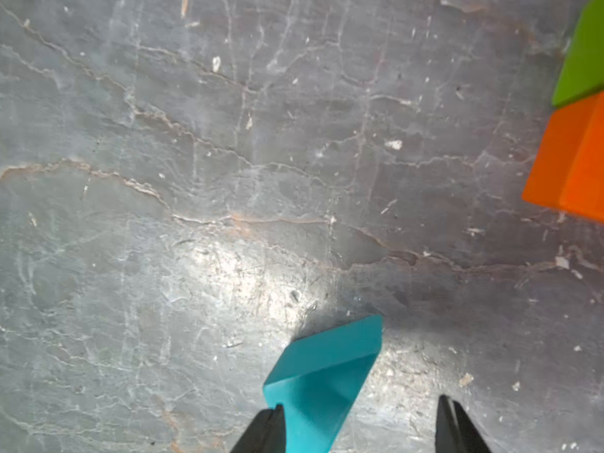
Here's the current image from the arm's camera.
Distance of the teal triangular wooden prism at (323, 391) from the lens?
~4.1 inches
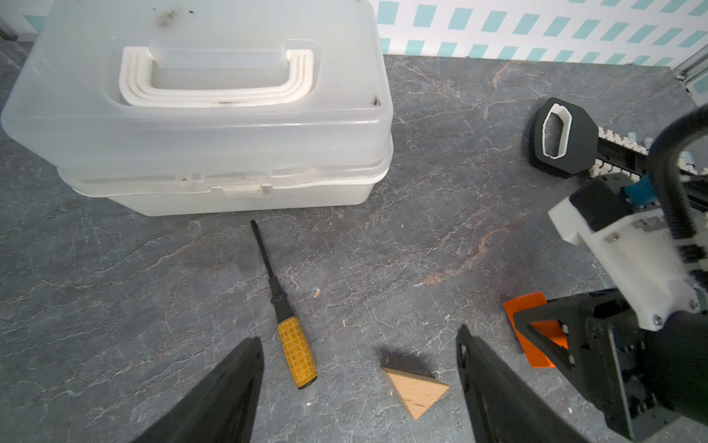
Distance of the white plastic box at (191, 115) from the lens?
~6.4 inches
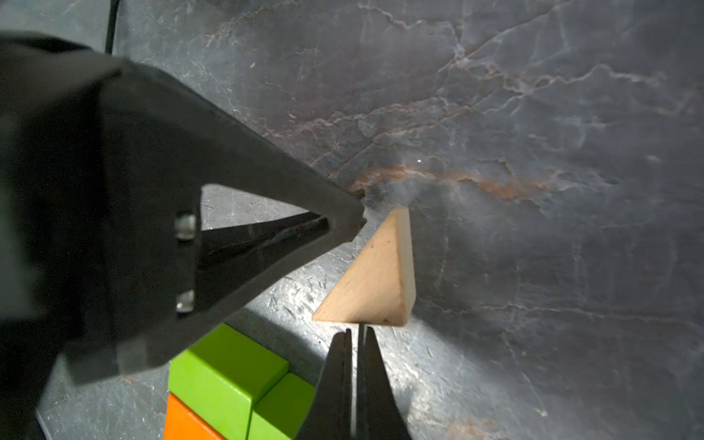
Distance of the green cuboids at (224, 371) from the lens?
~5.1 inches
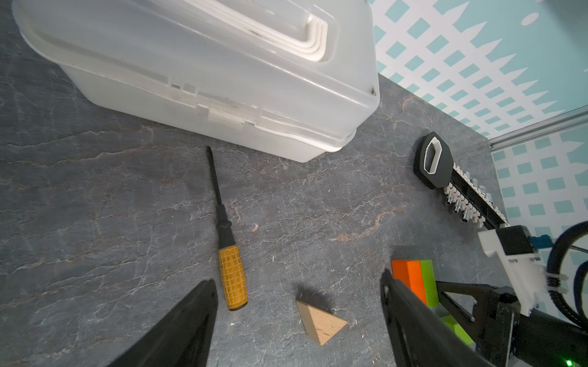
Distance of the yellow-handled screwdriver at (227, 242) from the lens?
~8.3 inches
